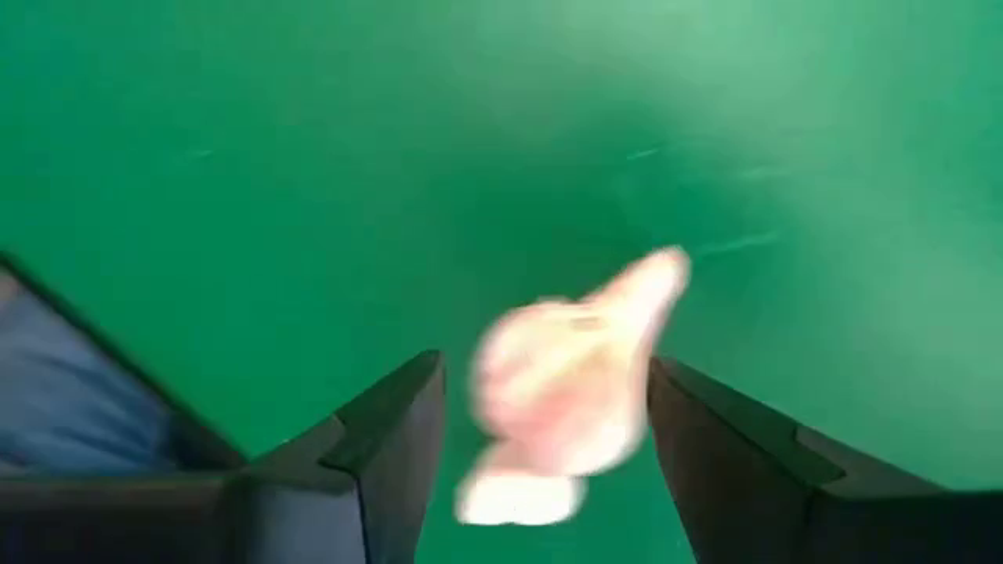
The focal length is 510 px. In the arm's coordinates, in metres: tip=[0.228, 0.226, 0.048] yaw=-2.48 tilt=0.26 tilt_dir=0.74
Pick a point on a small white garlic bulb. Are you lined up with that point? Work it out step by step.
Small white garlic bulb: pixel (566, 350)
Where the gripper would land: (552, 365)
Offset right in the picture ≈ 0.002 m
Offset up in the picture ≈ 0.003 m
Picture right, in the arm's axes = (cos(yaw), sin(yaw)) = (cos(-2.48), sin(-2.48)) = (-0.789, -0.614)
Picture up, in the arm's axes = (-sin(yaw), cos(yaw)) = (0.614, -0.789)
Move = offset right × picture right + offset up × picture up = 0.002 × (-0.789, -0.614) + 0.003 × (0.614, -0.789) = (0.000, -0.004) m
Target = tip + move = (0.228, 0.226) + (0.000, -0.004) = (0.228, 0.222) m
Distance to move = √(0.000² + (-0.004)²) = 0.004 m
Lined up (within 0.02 m)? 0.004 < 0.02, so yes
